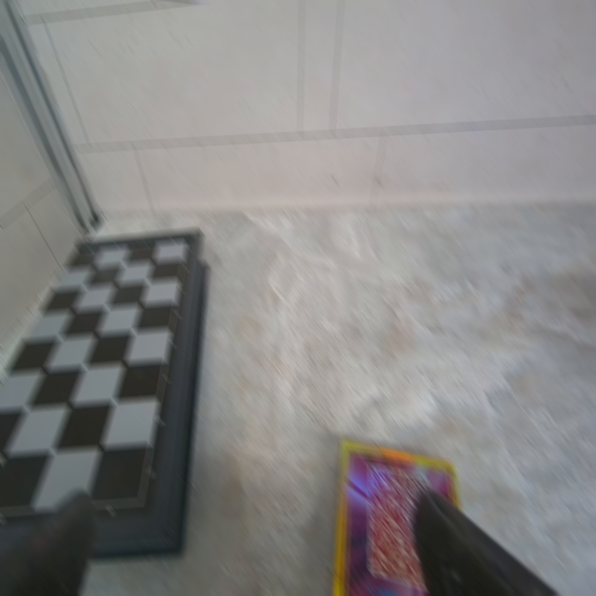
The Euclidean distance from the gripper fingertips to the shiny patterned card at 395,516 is 10.4 cm.
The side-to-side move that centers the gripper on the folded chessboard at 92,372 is 10.9 cm to the left.
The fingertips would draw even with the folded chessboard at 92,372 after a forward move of 11.2 cm.
